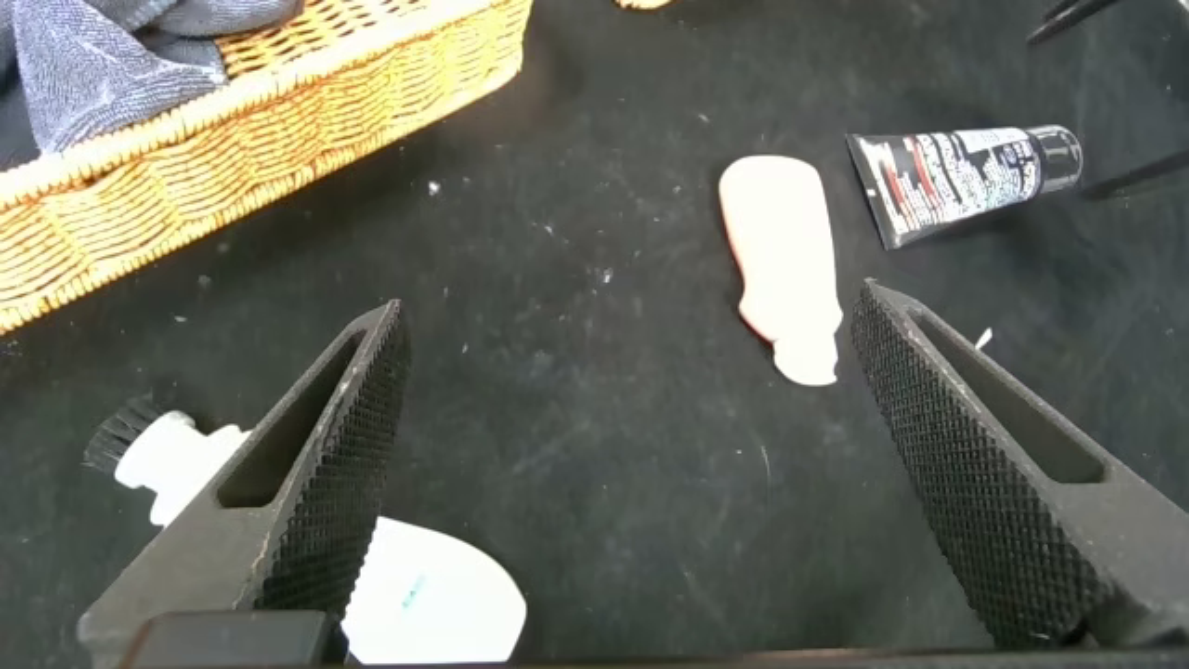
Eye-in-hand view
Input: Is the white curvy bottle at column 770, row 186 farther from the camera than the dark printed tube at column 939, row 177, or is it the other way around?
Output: My answer is the dark printed tube.
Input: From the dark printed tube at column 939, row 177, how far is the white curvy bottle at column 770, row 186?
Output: About 0.13m, straight-line.
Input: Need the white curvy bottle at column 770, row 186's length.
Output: 0.12m or so.
